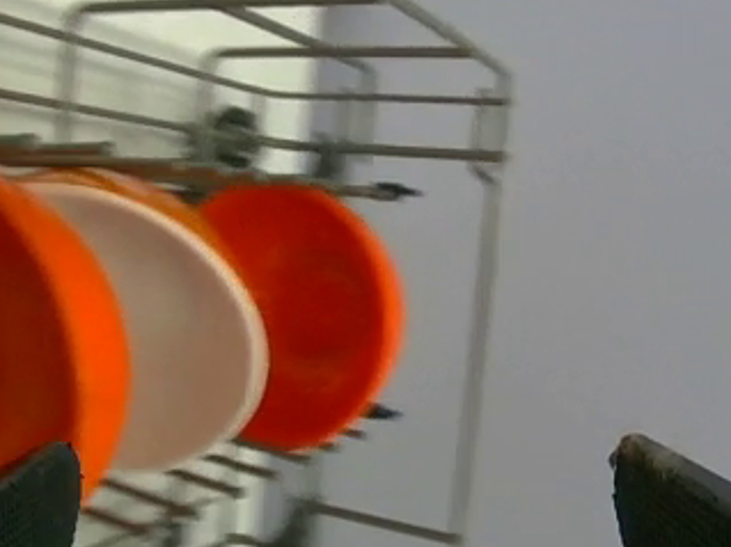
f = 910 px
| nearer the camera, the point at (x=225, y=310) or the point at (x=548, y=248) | the point at (x=225, y=310) |
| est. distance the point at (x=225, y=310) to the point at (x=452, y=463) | 0.330 m |
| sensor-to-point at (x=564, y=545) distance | 0.537 m |
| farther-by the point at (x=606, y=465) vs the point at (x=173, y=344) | 0.249 m |
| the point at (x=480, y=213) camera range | 0.585 m |
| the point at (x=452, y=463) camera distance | 0.572 m |
